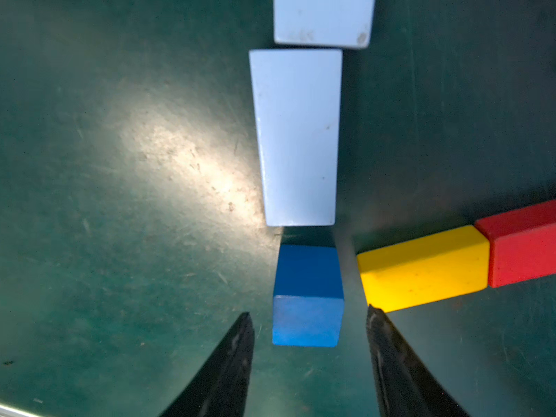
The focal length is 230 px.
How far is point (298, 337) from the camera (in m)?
0.10
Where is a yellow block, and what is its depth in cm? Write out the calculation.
Location: (426, 270)
Edge pixels: (363, 285), (489, 254)
Size in pixels = √((489 - 363)² + (285 - 254)²) = 130 px
Physical size ≈ 5.9 cm
Depth = focal length · physical size / size in pixels = 230 · 5.9 / 130 = 10.4 cm
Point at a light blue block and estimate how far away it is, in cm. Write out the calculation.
Location: (296, 77)
Edge pixels: (257, 137), (338, 137)
Size in pixels = 338 - 257 = 81 px
Physical size ≈ 2.9 cm
Depth = focal length · physical size / size in pixels = 230 · 2.9 / 81 = 8.2 cm
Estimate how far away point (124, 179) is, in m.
0.10
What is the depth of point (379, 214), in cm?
11.2
